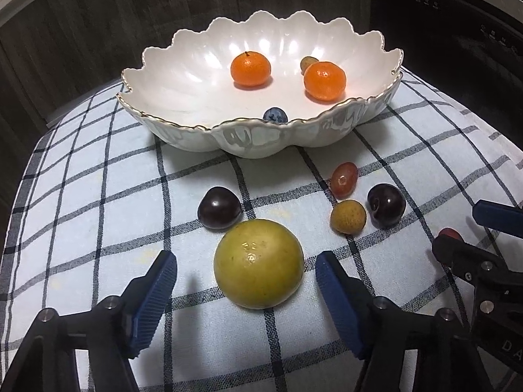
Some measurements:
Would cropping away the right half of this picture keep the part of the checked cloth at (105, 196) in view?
Yes

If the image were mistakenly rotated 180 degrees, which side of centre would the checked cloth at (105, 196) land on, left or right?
Right

